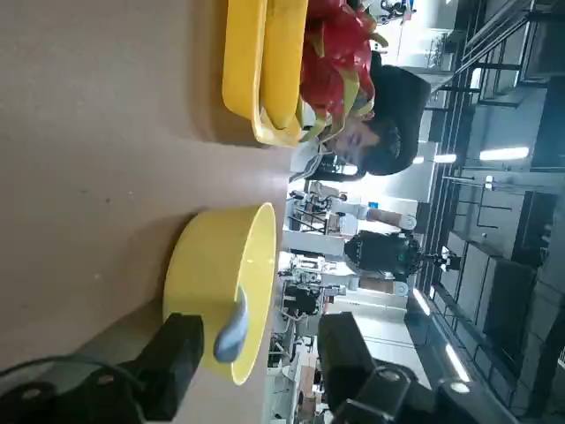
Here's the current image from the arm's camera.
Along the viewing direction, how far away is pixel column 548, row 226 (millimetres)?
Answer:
4530mm
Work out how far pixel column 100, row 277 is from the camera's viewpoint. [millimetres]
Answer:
141mm
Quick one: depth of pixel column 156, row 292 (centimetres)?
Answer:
19.1cm
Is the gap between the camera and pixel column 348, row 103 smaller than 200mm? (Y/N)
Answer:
N
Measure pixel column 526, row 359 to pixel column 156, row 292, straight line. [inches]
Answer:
199.0in
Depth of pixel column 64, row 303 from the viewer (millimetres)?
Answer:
123mm
